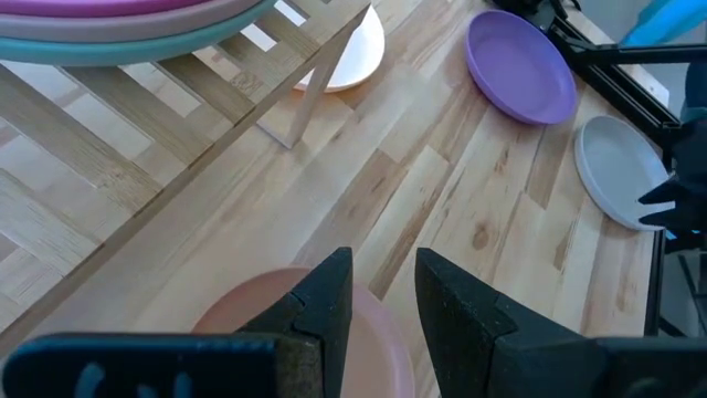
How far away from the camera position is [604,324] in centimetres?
42.5

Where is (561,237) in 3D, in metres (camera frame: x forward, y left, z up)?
(0.451, -0.261, -0.044)

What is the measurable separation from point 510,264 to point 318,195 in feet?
0.764

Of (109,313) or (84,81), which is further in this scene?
(109,313)

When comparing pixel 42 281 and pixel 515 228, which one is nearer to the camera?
pixel 42 281

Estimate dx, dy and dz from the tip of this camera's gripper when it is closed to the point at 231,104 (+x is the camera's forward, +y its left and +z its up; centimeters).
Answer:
(4.8, 6.5, 6.2)

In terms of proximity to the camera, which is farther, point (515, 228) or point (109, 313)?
point (515, 228)

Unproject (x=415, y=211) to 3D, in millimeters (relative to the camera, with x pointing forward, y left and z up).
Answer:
(382, -64, -10)

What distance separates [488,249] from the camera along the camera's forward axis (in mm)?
400

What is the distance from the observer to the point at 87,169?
0.127 m

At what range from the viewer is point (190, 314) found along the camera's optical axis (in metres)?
0.271

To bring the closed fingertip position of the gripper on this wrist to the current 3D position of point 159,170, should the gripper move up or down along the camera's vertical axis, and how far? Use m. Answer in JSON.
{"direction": "up", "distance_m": 0.031}

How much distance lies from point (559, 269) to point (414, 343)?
0.728ft

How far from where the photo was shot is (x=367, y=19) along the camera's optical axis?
441 millimetres

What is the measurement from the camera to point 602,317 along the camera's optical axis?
42.8 cm

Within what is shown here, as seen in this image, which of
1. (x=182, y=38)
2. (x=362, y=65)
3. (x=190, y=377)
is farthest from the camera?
(x=362, y=65)

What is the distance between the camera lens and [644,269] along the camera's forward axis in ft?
1.605

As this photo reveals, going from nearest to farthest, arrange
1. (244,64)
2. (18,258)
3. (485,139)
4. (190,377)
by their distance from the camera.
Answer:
(190,377) → (18,258) → (244,64) → (485,139)

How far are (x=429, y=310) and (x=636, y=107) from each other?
0.719m

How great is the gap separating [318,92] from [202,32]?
156mm

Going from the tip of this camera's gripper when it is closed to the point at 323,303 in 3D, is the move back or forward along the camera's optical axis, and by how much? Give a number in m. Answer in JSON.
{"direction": "back", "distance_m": 0.041}

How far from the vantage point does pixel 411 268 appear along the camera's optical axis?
356 mm

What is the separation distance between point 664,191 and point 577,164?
10.9 cm

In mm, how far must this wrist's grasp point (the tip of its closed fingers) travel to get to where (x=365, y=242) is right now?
238

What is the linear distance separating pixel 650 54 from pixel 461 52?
11.77 inches

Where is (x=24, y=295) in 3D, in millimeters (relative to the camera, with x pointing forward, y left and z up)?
(108, 101, -28)

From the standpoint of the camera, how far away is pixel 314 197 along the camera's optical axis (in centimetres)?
34.4
